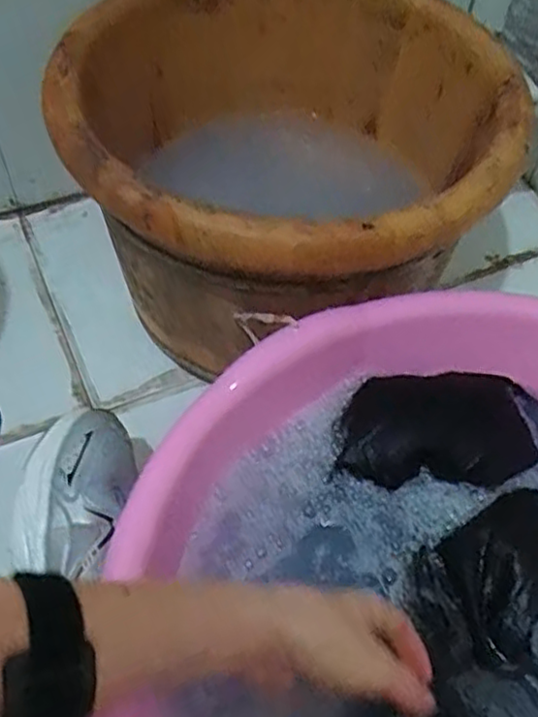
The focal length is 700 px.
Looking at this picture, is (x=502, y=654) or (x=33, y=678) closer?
(x=33, y=678)

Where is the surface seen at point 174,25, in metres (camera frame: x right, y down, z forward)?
(-0.094, -0.330, 0.706)

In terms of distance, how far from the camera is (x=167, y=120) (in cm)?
81.2

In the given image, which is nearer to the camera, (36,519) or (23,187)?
(36,519)

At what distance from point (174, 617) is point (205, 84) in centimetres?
66.1

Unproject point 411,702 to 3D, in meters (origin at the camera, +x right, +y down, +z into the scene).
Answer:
(0.072, 0.173, 0.343)

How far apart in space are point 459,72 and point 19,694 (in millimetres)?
597

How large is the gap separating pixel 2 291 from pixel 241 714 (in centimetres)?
58.0

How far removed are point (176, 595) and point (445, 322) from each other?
0.304 meters

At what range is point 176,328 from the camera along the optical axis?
62.2cm

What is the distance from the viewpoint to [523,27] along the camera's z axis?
2.303 feet

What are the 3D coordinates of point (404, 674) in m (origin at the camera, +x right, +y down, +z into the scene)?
(0.069, 0.162, 0.349)

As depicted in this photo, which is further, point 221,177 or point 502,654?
point 221,177

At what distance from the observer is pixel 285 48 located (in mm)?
808

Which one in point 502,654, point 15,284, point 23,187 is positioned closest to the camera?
point 502,654

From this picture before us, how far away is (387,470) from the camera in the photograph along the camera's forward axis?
47.9cm

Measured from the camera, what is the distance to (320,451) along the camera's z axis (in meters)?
0.493

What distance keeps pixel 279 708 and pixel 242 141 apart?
651 millimetres

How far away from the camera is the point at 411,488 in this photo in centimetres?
47.7

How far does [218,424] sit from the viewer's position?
0.456 m

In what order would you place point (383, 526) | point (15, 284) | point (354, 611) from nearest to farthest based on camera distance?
point (354, 611) → point (383, 526) → point (15, 284)

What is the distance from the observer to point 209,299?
56.7cm

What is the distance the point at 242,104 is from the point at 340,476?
52.7cm
